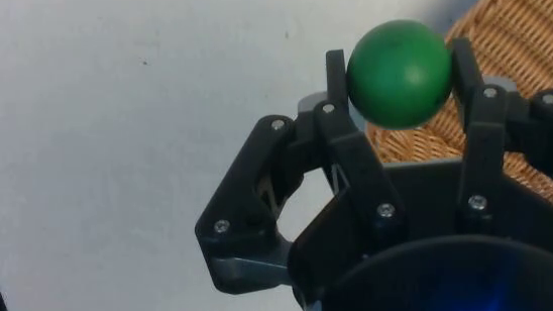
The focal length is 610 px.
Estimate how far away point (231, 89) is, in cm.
50.2
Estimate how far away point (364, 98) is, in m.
0.204
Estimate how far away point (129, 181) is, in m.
0.550
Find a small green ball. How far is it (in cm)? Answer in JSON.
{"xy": [400, 63], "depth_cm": 19.7}
